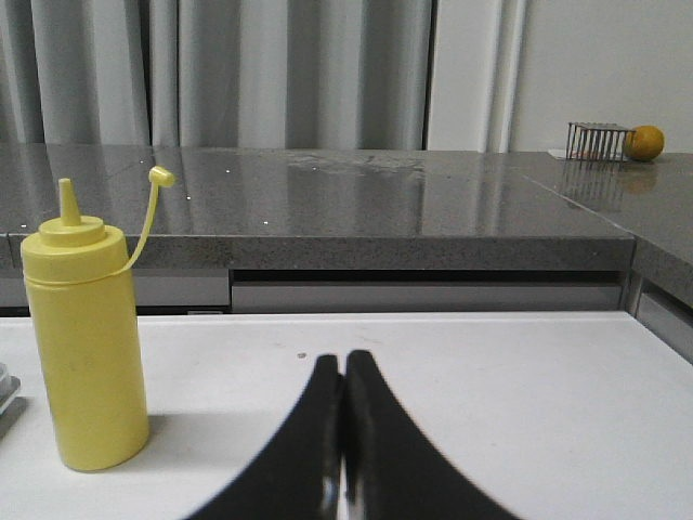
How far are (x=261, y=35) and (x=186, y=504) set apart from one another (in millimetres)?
986

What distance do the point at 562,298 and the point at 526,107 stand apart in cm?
68.5

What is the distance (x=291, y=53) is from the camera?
1115 millimetres

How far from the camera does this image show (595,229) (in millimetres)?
632

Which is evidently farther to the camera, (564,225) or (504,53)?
(504,53)

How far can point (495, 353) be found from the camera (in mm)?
540

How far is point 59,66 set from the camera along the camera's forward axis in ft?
3.60

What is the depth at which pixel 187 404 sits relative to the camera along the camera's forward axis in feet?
1.47

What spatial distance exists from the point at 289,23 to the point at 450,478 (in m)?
1.14

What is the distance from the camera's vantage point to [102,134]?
1.15 metres

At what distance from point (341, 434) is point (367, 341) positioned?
1.562ft

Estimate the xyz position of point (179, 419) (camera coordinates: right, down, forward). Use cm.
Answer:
(-13.1, 13.8, 42.9)

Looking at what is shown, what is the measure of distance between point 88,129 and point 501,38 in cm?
90.5

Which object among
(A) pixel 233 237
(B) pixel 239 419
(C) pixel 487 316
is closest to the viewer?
(B) pixel 239 419

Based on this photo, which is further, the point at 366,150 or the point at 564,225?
the point at 366,150

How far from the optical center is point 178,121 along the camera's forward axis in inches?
44.98

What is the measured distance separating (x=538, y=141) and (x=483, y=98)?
17.0cm

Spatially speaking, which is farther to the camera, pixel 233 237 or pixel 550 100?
pixel 550 100

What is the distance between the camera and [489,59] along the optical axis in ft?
3.75

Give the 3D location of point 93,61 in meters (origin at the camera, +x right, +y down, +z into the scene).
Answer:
(-0.512, -0.382, 1.106)

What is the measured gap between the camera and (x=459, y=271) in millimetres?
640

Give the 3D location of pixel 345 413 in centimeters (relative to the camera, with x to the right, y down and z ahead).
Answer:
(0.0, 2.8, 8.9)

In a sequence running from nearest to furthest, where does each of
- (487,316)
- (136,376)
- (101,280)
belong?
(101,280), (136,376), (487,316)
